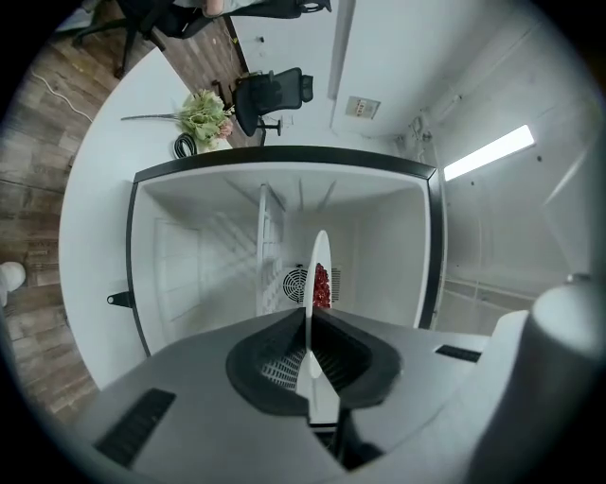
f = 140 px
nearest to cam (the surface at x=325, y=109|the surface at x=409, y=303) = surface at x=409, y=303
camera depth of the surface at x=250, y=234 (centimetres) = 32.1
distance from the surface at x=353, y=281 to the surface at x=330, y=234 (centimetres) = 12.4
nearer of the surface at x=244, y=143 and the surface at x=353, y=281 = surface at x=353, y=281
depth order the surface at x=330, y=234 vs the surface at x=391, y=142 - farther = surface at x=391, y=142
